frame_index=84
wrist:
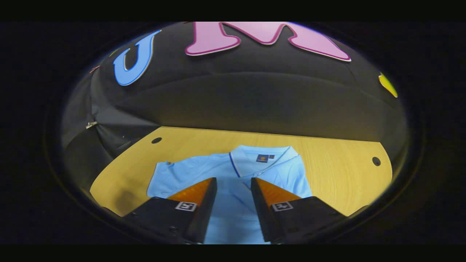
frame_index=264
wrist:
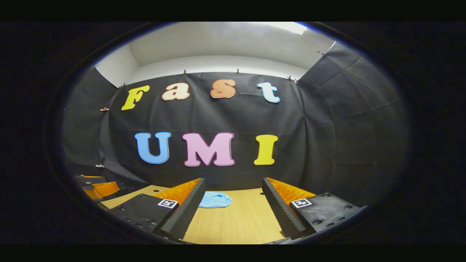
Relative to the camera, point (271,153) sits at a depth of 81.1 centimetres.
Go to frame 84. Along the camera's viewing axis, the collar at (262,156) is 29.5 centimetres out.
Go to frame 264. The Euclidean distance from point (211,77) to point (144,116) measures 64.5 centimetres.
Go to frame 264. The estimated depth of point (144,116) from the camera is 62.3 centimetres.
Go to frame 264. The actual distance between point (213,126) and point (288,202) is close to 70.2 centimetres.
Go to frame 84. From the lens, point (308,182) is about 19.8 centimetres away.
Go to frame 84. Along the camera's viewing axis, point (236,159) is 29.5 centimetres out.
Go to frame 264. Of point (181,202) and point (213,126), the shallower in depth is point (181,202).
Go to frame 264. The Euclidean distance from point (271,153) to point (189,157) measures 60.9 centimetres.
